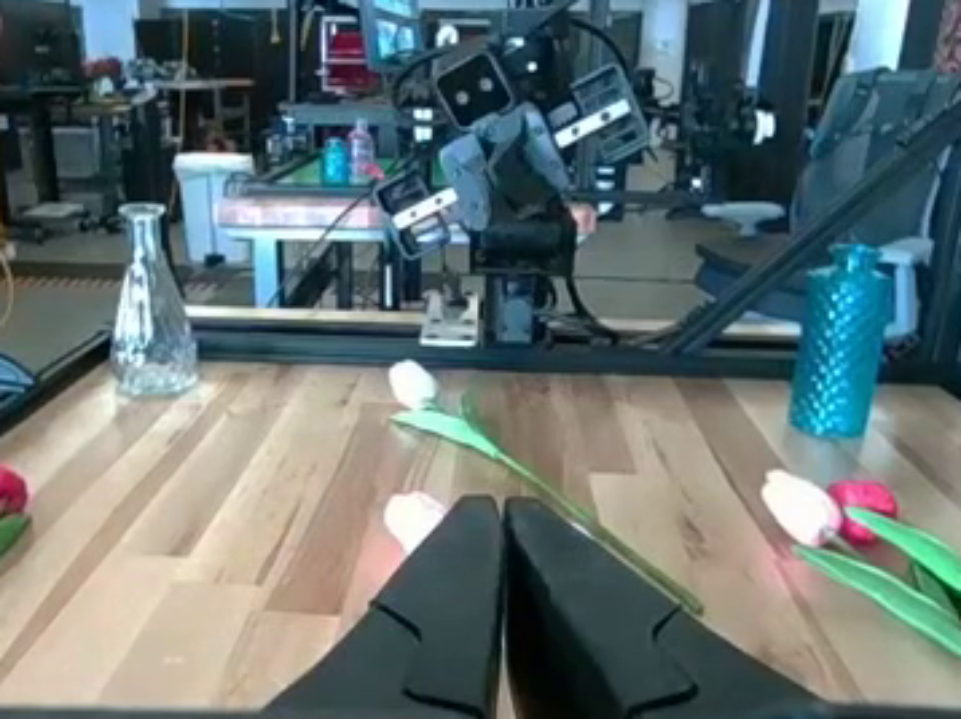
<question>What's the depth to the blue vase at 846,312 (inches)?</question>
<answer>~23.7 in</answer>
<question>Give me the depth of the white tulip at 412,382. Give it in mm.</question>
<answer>~659 mm</answer>
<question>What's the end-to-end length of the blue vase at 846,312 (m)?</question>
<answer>~0.134 m</answer>
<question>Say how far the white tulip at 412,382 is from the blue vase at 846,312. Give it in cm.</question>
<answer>~31.2 cm</answer>
